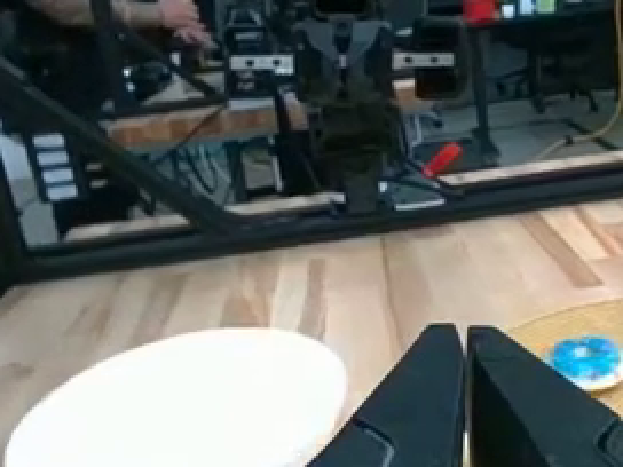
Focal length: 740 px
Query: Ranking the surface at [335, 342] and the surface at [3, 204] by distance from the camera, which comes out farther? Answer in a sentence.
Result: Comparing how far the surface at [335, 342] and the surface at [3, 204] are from the camera, the farther is the surface at [3, 204].
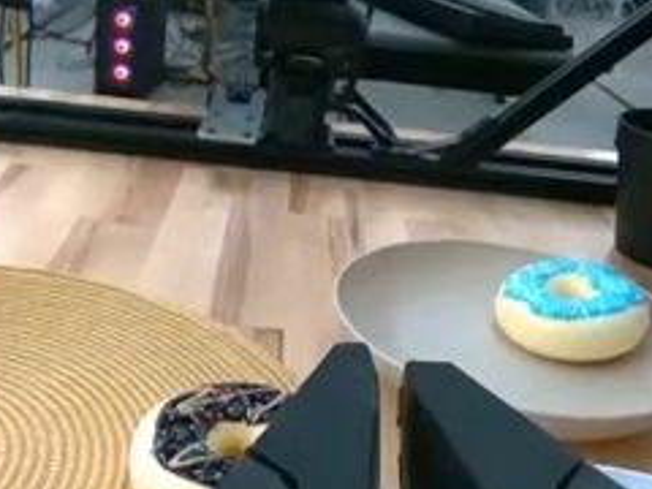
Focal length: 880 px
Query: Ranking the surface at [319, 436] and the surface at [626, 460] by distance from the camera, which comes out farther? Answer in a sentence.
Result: Comparing how far the surface at [319, 436] and the surface at [626, 460] are from the camera, the farther is the surface at [626, 460].
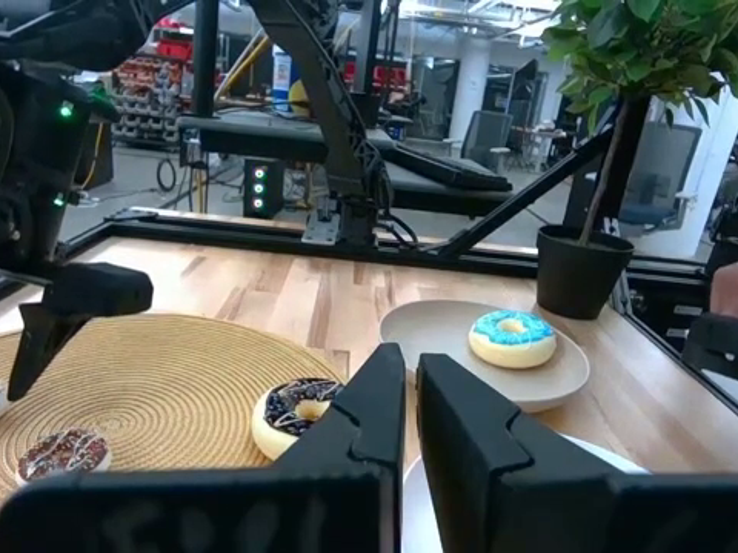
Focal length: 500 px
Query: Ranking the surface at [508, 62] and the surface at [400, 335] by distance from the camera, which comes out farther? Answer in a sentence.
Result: Comparing how far the surface at [508, 62] and the surface at [400, 335] are from the camera, the farther is the surface at [508, 62].
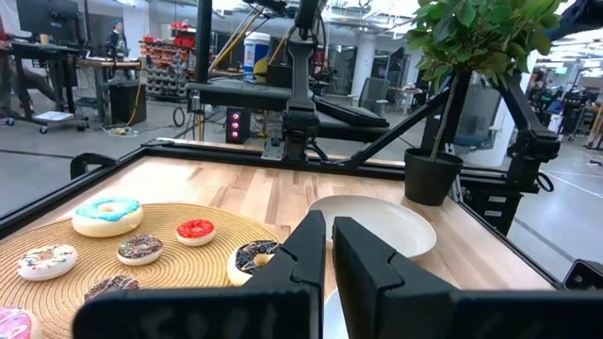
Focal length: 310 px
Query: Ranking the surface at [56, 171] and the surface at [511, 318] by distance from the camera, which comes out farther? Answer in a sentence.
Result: Comparing how far the surface at [56, 171] and the surface at [511, 318] are from the camera, the farther is the surface at [56, 171].
